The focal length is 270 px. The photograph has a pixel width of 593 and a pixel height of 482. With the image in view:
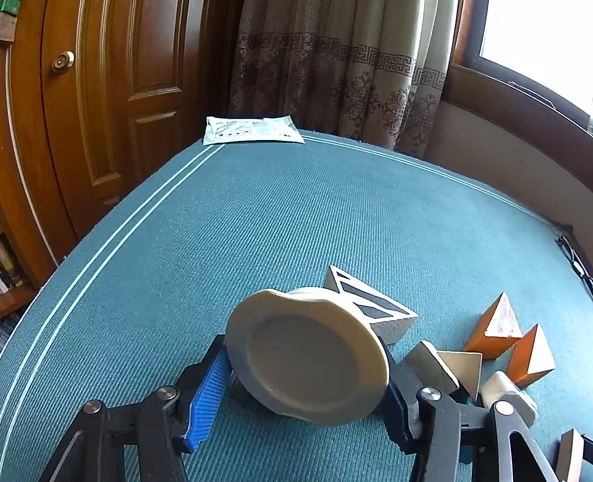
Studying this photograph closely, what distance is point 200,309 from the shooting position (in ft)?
0.49

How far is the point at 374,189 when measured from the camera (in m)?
0.29

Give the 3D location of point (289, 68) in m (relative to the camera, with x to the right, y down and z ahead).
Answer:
(-0.017, -0.462, 0.606)

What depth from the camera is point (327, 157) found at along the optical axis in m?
0.34

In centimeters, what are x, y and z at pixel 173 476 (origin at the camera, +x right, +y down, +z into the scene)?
(-2.8, 5.1, 3.7)

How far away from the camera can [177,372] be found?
0.12 m

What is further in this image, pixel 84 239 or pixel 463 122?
pixel 463 122

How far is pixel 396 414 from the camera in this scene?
0.216 feet

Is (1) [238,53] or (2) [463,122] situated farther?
(1) [238,53]

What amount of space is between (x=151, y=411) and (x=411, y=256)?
8.33 inches

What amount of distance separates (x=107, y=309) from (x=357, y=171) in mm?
302

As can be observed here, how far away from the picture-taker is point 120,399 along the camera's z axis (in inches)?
3.82

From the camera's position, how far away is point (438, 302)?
17.7 centimetres

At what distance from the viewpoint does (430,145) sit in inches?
24.51

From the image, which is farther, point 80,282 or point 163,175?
point 163,175

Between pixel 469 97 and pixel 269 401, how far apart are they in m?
0.72

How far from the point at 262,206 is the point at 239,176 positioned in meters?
0.06

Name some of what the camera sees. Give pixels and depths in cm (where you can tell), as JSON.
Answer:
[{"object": "black-and-white striped wedge", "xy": [367, 306]}, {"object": "paper packet", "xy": [251, 130], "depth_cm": 37.7}]
